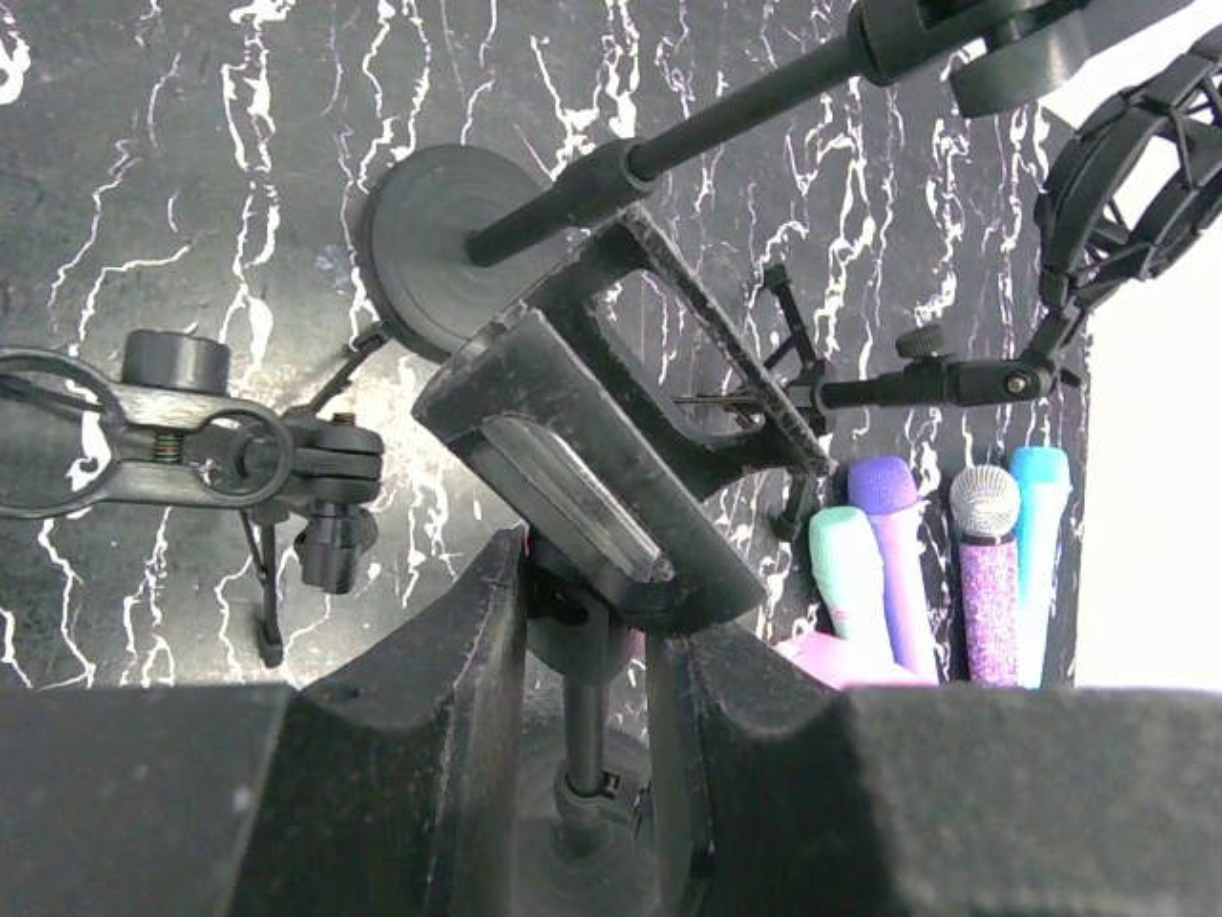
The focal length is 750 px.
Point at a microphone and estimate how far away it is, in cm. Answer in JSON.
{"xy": [982, 491], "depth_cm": 57.8}
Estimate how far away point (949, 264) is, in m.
0.607
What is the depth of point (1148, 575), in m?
0.698
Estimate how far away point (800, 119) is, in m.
0.511
